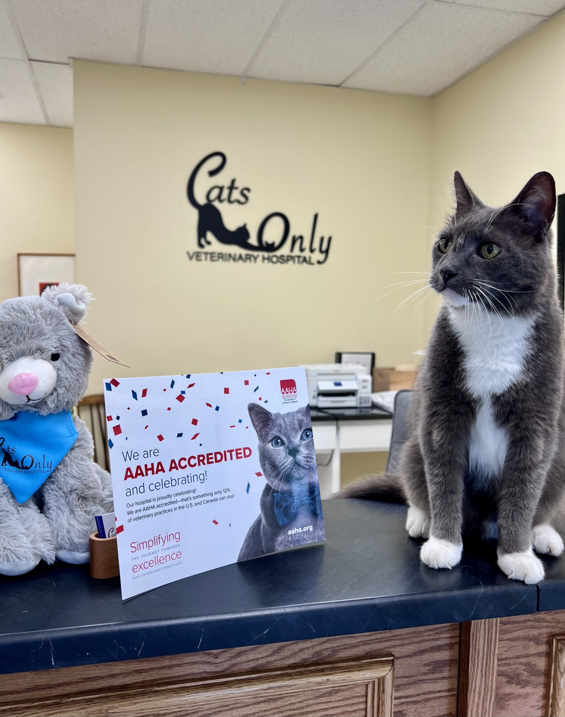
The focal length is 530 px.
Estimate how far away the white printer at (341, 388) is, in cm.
315.8
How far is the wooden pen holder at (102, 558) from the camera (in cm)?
70.1
